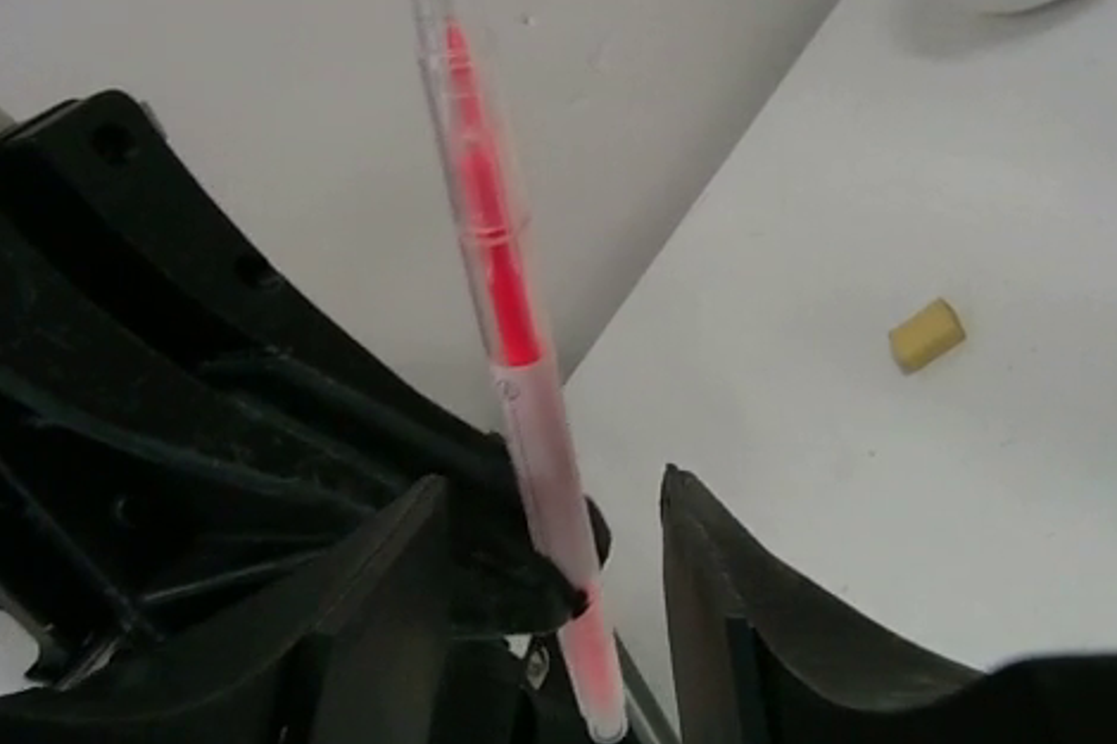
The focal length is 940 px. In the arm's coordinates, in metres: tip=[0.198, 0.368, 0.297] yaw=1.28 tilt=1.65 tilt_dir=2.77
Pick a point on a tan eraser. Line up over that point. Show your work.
Tan eraser: pixel (923, 333)
Where the gripper would land: (555, 494)
Error right in the picture: about -0.024 m, ignoring height (the point only appears right of the landing spot because of the viewpoint)
Error up in the picture: about 0.251 m
Picture right, in the arm's axes = (cos(yaw), sin(yaw)) = (cos(1.28), sin(1.28)) = (0.287, 0.958)
Picture up, in the arm's axes = (-sin(yaw), cos(yaw)) = (-0.958, 0.287)
Move = error right * picture right + error up * picture up = -0.024 * (0.287, 0.958) + 0.251 * (-0.958, 0.287) = (-0.247, 0.049) m
New position = tip + move = (0.198, 0.368) + (-0.247, 0.049) = (-0.049, 0.417) m
Distance to move = sqrt((-0.247)^2 + 0.049^2) = 0.252 m
Lined up already (within 0.02 m)? 0.252 >= 0.02, so no
